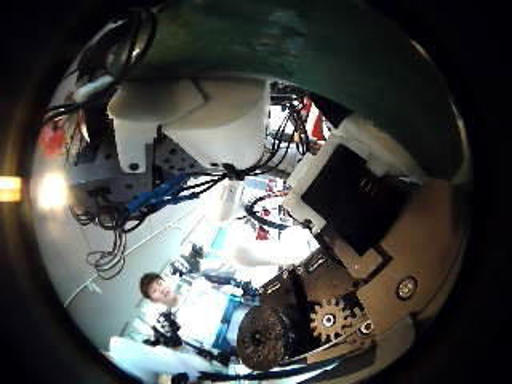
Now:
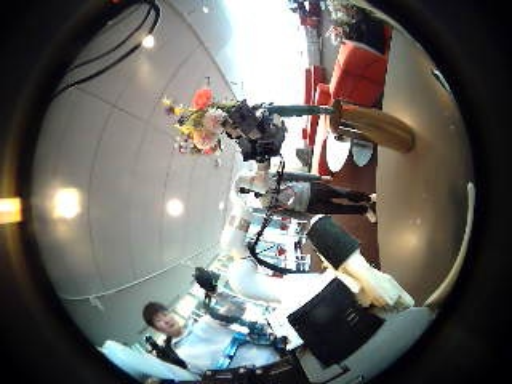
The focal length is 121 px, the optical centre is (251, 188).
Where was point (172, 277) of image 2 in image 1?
[162, 241]
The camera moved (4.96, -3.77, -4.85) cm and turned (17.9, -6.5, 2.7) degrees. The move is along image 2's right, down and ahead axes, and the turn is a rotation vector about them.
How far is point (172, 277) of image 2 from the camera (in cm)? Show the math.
In image 1: (162, 241)
Lens distortion: too large to triangulate
Depth by eye: about 180.7 cm
